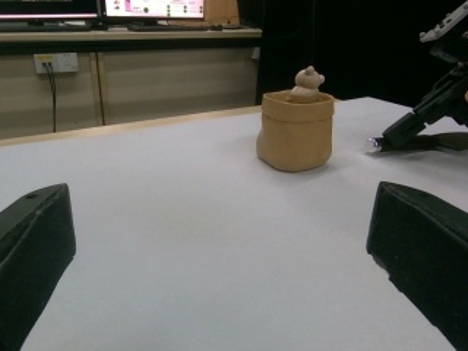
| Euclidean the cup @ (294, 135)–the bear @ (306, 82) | 7 centimeters |
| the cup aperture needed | 7 centimeters |
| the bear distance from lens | 36 centimeters |
